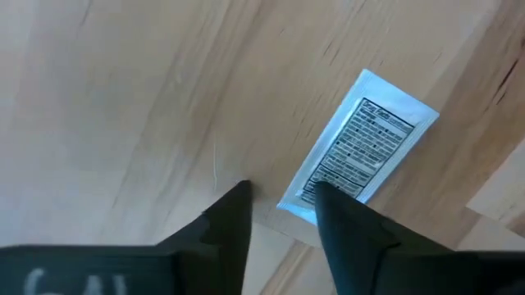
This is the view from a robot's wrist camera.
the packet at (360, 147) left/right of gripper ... right
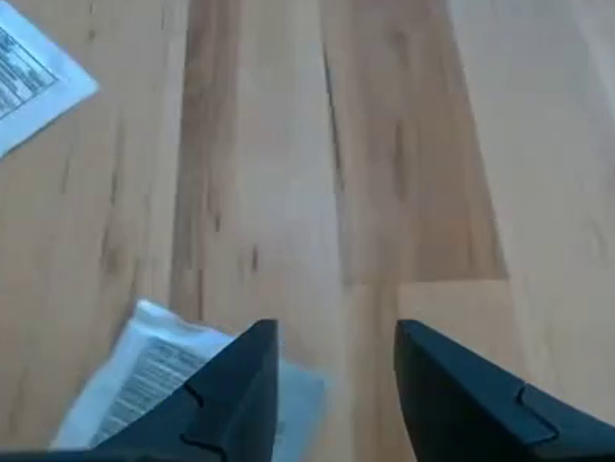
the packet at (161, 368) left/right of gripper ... left
